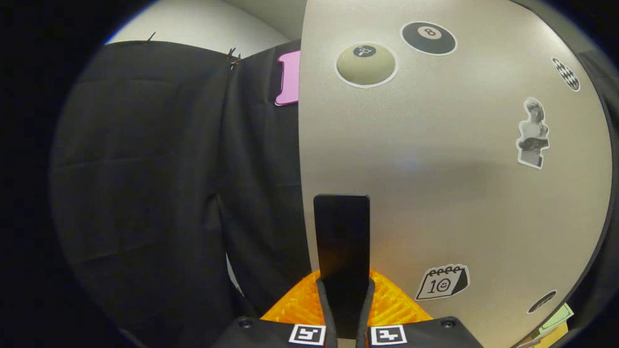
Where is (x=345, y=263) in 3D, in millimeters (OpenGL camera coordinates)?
(18, -54, -97)

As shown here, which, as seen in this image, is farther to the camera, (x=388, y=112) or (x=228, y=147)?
(x=228, y=147)

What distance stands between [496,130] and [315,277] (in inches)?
6.33

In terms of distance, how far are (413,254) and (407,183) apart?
5.7 cm

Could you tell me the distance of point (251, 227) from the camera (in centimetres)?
37.5

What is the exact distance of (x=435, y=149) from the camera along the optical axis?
0.339 feet

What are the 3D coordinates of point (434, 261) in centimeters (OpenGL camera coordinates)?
(8.3, -6.8, -10.6)

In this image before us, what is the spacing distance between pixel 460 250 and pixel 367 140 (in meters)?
0.107

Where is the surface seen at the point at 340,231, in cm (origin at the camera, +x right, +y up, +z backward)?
(1.5, -3.3, -9.7)

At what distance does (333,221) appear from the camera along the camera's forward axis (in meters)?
0.099

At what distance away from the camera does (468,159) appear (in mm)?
95

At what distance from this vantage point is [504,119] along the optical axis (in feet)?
0.263

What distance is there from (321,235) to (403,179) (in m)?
0.062

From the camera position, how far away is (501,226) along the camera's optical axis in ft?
0.280

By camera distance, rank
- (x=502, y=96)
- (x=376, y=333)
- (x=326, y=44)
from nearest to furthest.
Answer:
(x=376, y=333) < (x=502, y=96) < (x=326, y=44)

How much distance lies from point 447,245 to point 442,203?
35 millimetres

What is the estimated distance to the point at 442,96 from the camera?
0.098 metres

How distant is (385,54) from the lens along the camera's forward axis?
0.112 metres

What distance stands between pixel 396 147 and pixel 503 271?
143 millimetres

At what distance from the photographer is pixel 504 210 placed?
84 mm

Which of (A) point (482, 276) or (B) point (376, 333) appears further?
(A) point (482, 276)

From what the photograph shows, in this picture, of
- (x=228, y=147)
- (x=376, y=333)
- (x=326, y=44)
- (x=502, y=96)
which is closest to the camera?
(x=376, y=333)

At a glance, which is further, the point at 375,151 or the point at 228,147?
the point at 228,147
